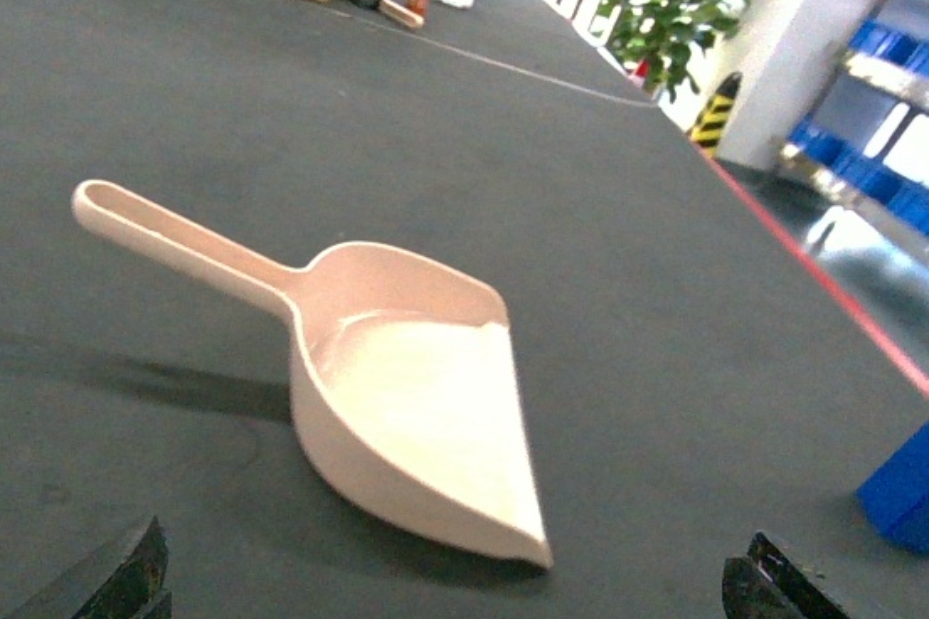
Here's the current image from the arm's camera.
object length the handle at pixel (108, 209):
4.7 inches
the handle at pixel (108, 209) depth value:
14.4 inches
